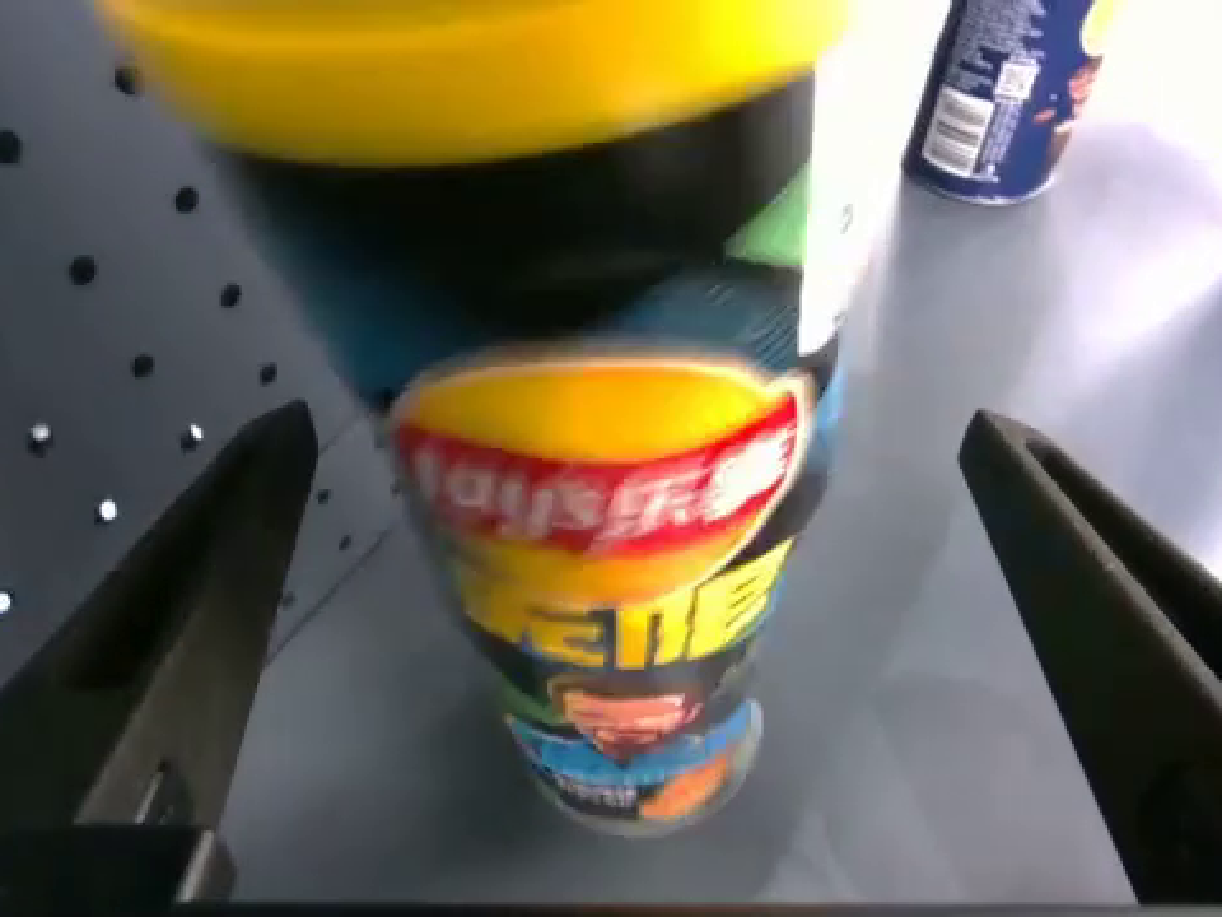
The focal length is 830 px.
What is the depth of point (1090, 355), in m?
0.31
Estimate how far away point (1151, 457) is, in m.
0.28
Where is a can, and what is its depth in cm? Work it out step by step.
Pixel: (1022, 49)
Endpoints: (929, 68), (1081, 113)
Size in the image = √((1081 − 929)² + (113 − 68)²) = 159 px
True size ≈ 6.3 cm
Depth = focal length × true size ÷ size in the image = 830 × 6.3 ÷ 159 = 32.9 cm
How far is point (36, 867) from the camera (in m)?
0.06
